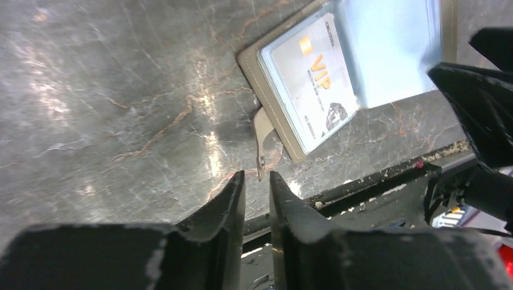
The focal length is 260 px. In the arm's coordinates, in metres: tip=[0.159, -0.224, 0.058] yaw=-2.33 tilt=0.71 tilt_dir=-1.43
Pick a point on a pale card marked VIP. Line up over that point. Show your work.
Pale card marked VIP: at (315, 79)
Spot straight below the gripper: (224, 150)
Offset right in the picture ≈ 0.070 m
Offset up in the picture ≈ 0.048 m
Picture right, in the arm's axes = (cos(yaw), sin(yaw)) = (cos(-2.33), sin(-2.33)) = (-0.688, -0.725)
Picture up, in the arm's axes = (-sin(yaw), cos(yaw)) = (0.725, -0.688)
Move = offset right × picture right + offset up × picture up = 0.070 × (-0.688, -0.725) + 0.048 × (0.725, -0.688) = (-0.013, -0.084) m
Goal = tip + move = (0.159, -0.224) + (-0.013, -0.084) = (0.146, -0.308) m
Length of the move = √((-0.013)² + (-0.084)²) = 0.085 m
Lined up to begin with (within 0.02 m)? 0.085 ≥ 0.02, so no
